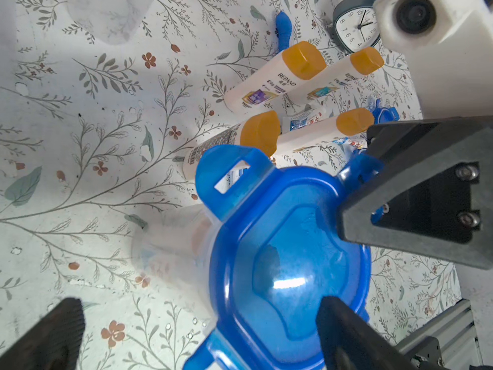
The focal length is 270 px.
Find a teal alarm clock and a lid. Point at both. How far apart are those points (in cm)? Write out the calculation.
Teal alarm clock: pixel (355, 24), depth ~ 47.2 cm
Lid: pixel (302, 57), depth ~ 25.1 cm
Gap in the image plane ~ 21.9 cm
Depth gap = 47.2 - 25.1 = 22.1 cm
Total distance = sqrt(gap in the image plane**2 + depth gap**2) = sqrt(21.9**2 + 22.1**2) = 31.1 cm
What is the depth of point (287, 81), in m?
0.274
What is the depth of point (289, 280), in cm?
10.9
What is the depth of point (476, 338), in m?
0.592
